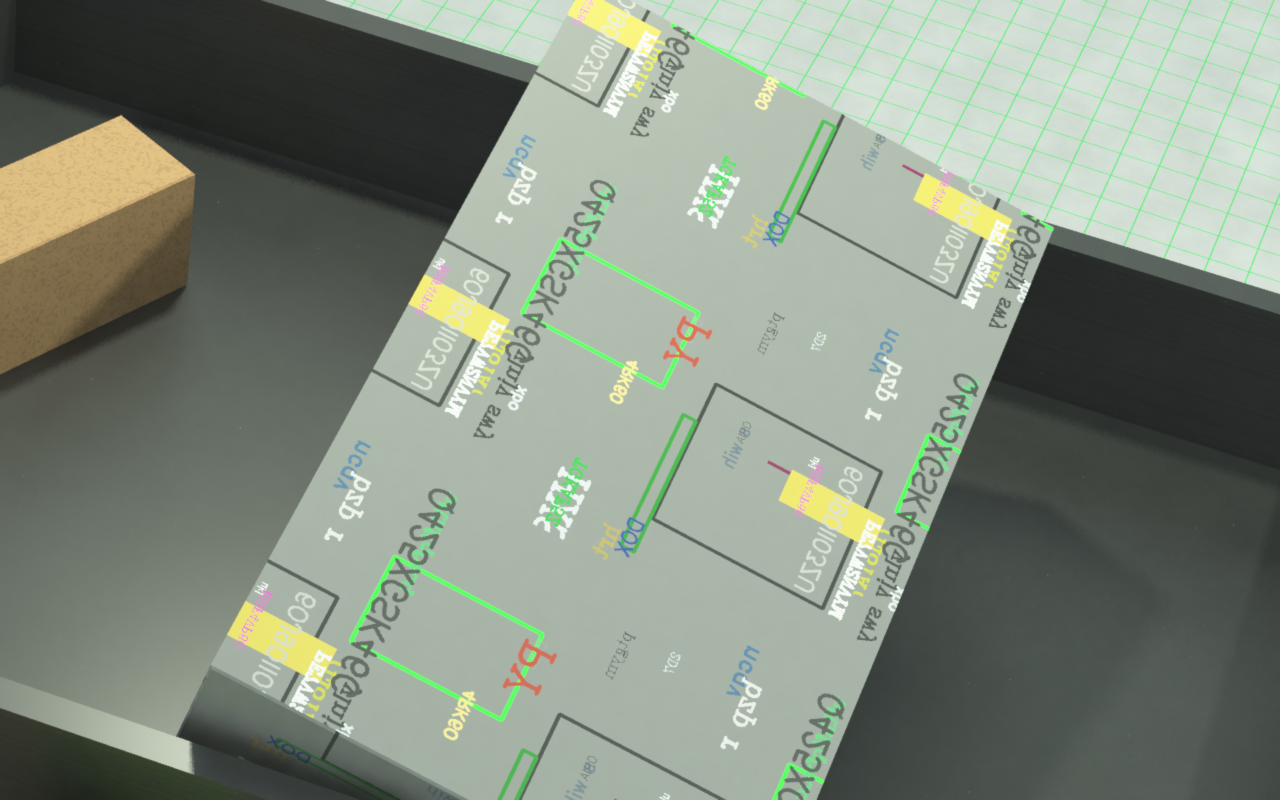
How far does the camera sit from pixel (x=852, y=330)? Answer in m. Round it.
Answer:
The depth is 1.3m.
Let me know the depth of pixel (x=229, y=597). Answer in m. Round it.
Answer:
About 1.3m.
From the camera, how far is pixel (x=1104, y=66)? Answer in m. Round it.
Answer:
About 2.7m.
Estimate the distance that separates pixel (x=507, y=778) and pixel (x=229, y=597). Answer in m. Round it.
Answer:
roughly 0.2m
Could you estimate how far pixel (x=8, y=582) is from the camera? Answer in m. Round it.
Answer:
It's roughly 1.3m from the lens.
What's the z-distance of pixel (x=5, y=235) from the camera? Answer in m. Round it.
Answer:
Close to 1.4m.
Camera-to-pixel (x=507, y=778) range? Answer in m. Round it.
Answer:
Its depth is about 1.1m.
